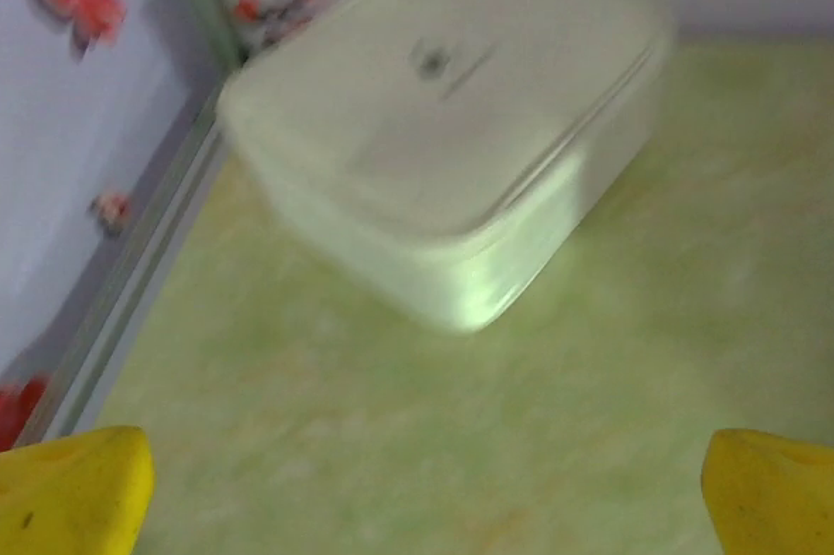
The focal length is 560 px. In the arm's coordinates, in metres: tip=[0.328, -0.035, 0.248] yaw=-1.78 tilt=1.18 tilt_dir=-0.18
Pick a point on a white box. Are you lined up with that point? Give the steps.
White box: pixel (450, 122)
Where the gripper would land if lowered straight down: below the picture
Gap right in the picture ≈ 0.002 m
Gap up in the picture ≈ 0.230 m
Picture right, in the arm's axes = (cos(yaw), sin(yaw)) = (cos(-1.78), sin(-1.78)) = (-0.208, -0.978)
Picture up, in the arm's axes = (-sin(yaw), cos(yaw)) = (0.978, -0.208)
Move = gap right * picture right + gap up * picture up = 0.002 * (-0.208, -0.978) + 0.230 * (0.978, -0.208) = (0.225, -0.050) m
Target = tip + move = (0.328, -0.035) + (0.225, -0.050) = (0.553, -0.085) m
Distance to move = sqrt(0.225^2 + (-0.050)^2) = 0.230 m
Lined up (within 0.02 m)? 0.230 >= 0.02, so no
